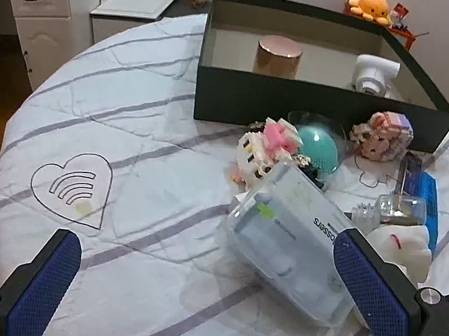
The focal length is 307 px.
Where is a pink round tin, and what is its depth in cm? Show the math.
Pixel: (277, 56)
Edge pixels: (256, 52), (300, 60)
Size in pixels = sqrt((300 - 256)^2 + (60 - 52)^2) = 45 px
Actual size ≈ 4.3 cm
Depth = focal length * actual size / size in pixels = 307 * 4.3 / 45 = 29.3 cm
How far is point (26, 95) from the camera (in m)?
1.362
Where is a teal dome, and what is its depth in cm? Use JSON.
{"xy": [317, 147], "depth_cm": 22.7}
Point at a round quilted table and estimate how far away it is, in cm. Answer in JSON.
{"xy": [137, 213], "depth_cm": 19.5}
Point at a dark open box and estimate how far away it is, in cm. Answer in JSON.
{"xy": [290, 102], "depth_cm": 25.1}
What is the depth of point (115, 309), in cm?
14.8
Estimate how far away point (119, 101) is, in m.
0.276
